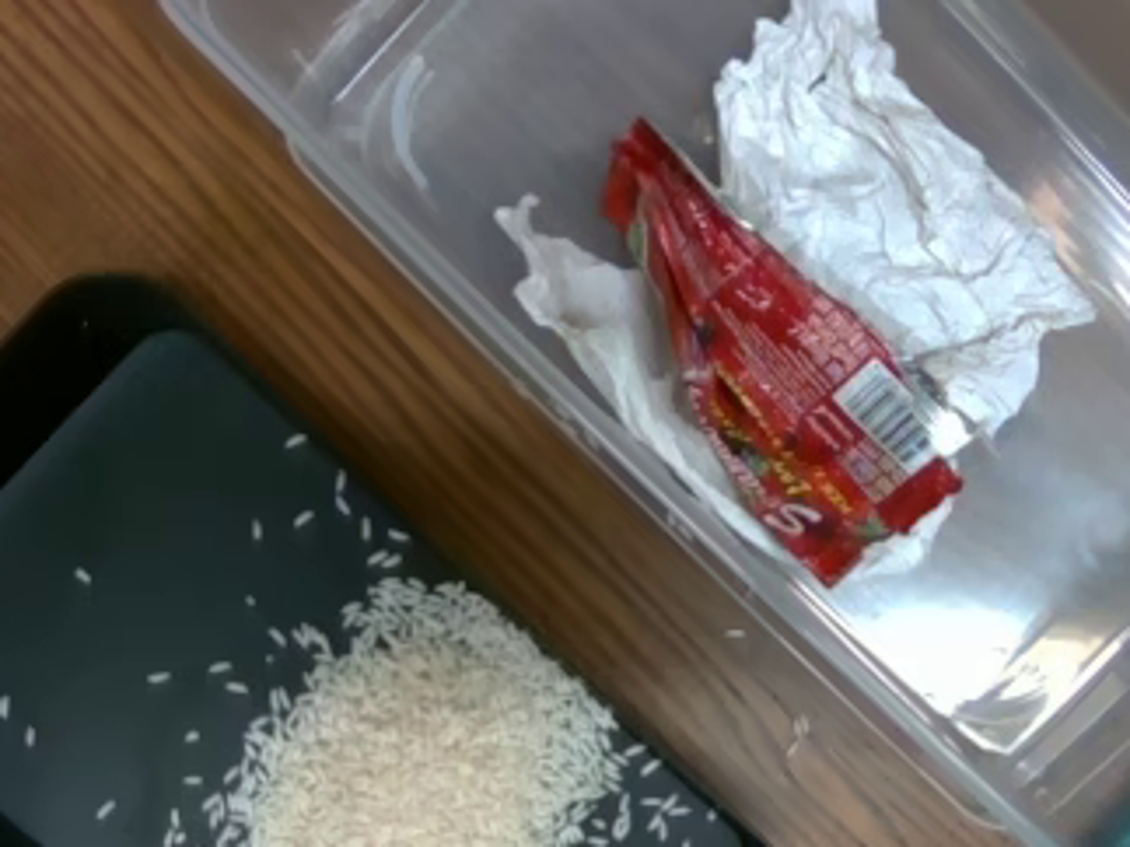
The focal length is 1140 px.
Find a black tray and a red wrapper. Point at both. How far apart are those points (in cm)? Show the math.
Black tray: at (40, 568), depth ≈ 34.0 cm
Red wrapper: at (809, 407), depth ≈ 31.5 cm
Offset across the image ≈ 23.4 cm
Depth offset = 34.0 - 31.5 = 2.5 cm
Straight-line distance = √(offset across the image² + depth offset²) = √(23.4² + 2.5²) = 23.5 cm
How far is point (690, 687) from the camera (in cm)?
35.8
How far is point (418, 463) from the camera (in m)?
0.348
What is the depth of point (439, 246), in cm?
33.9
